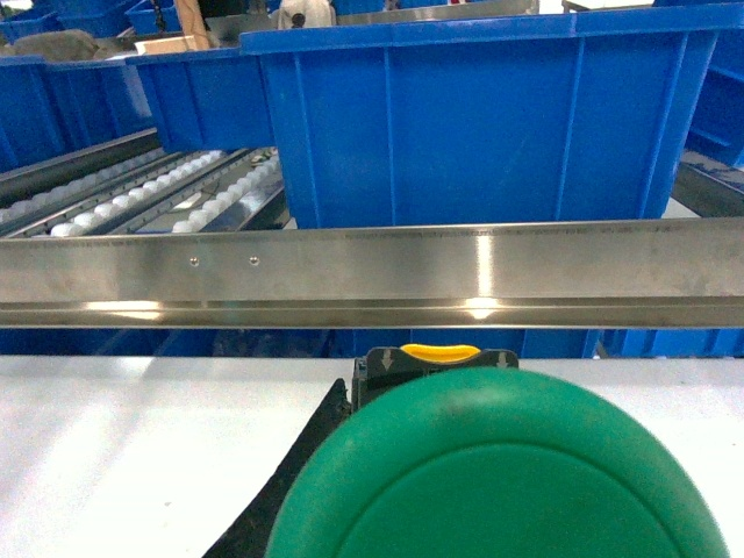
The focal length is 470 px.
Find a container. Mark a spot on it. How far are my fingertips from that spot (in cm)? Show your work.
Where the fingertips would meet: pixel (420, 391), depth ≈ 10.1 cm
Container: pixel (205, 95), depth ≈ 84.0 cm
Ahead = object depth - fingertip depth = 84.0 - 10.1 = 73.9 cm
Right of the fingertips ≈ -32.0 cm
Down from the fingertips ≈ -36.4 cm
Straight-line distance = sqrt(ahead^2 + right^2 + down^2) = sqrt(73.9^2 + (-32.0)^2 + (-36.4)^2) = 88.4 cm
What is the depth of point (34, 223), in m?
0.653
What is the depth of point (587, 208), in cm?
38.1
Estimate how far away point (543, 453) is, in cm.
7.3
